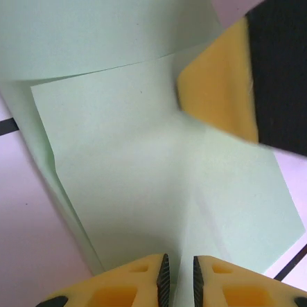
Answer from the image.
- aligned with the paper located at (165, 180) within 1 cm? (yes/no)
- no
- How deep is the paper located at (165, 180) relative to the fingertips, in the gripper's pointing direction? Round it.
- 2 cm
